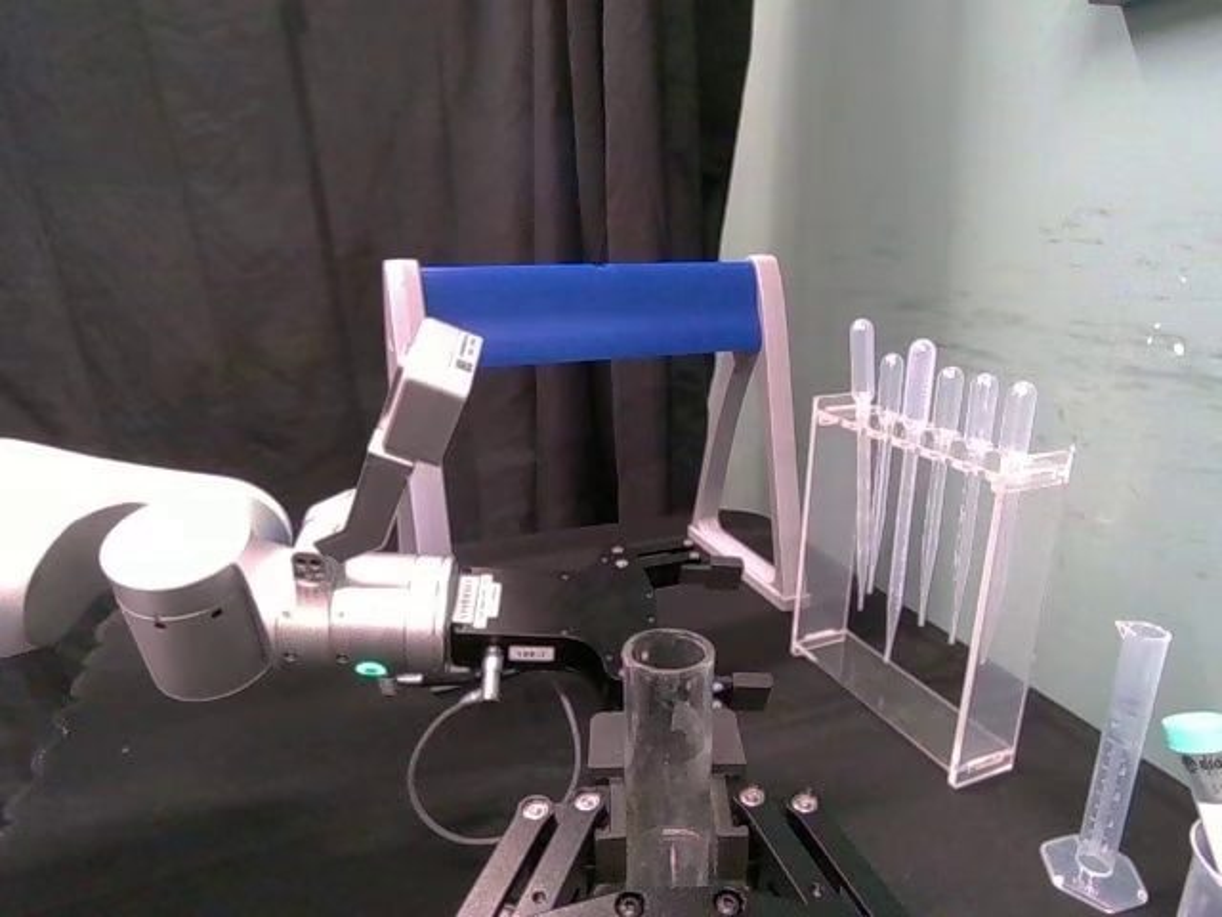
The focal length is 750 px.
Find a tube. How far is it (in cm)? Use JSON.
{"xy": [663, 845], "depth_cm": 14.2}
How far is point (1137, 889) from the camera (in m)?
0.35
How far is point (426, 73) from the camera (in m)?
1.03
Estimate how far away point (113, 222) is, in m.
1.04
